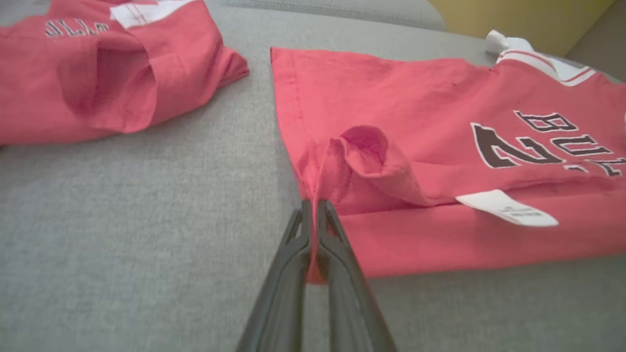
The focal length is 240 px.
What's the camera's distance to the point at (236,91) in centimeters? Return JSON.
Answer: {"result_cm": 18.8}
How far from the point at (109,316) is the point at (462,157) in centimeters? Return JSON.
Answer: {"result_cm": 22.1}
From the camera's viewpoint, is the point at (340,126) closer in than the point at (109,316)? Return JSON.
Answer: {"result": false}
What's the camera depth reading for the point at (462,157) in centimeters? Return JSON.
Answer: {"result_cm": 16.7}
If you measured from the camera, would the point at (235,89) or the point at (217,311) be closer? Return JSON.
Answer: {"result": "point at (217,311)"}
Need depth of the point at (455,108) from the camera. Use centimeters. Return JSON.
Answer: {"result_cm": 20.1}
